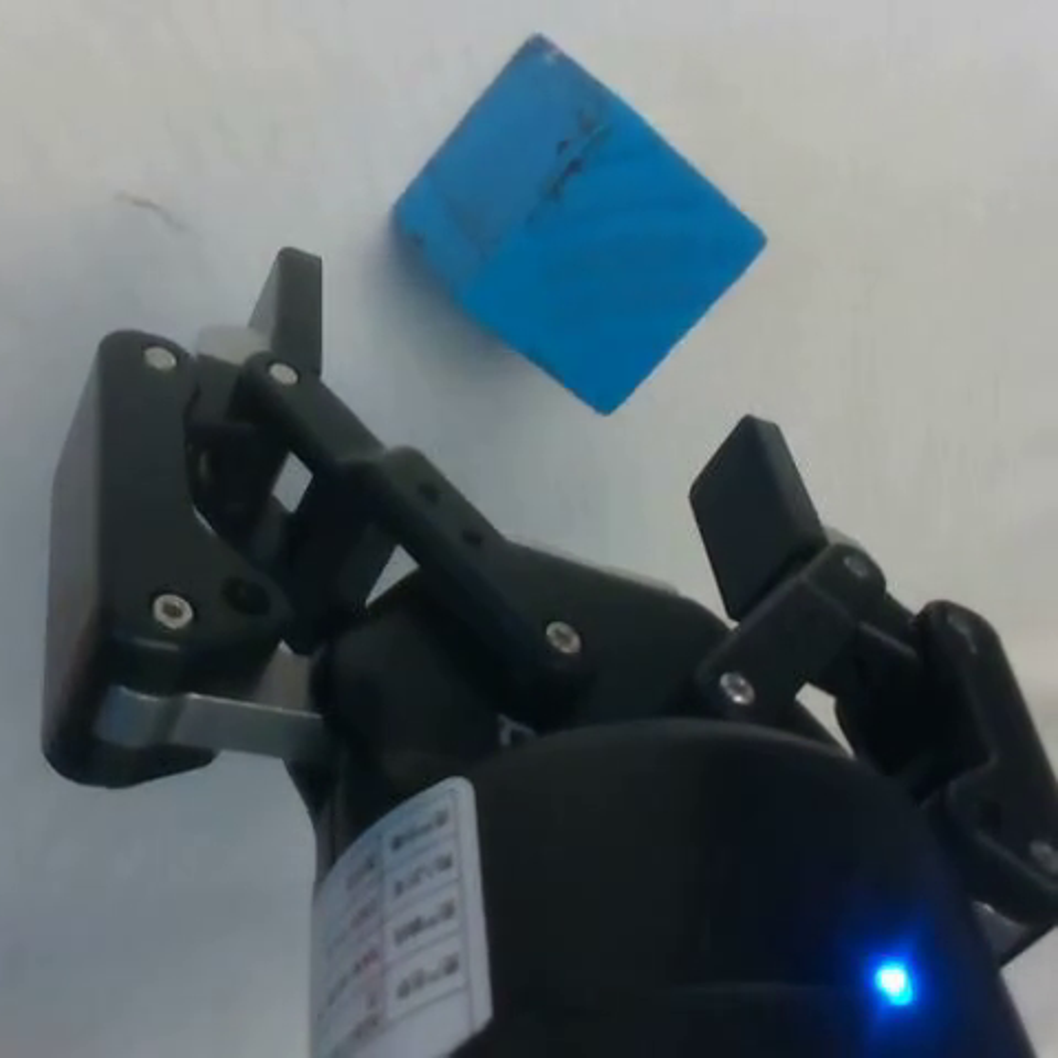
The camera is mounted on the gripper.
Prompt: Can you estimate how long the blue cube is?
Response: 2.6 inches.

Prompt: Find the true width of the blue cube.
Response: 1.9 inches.

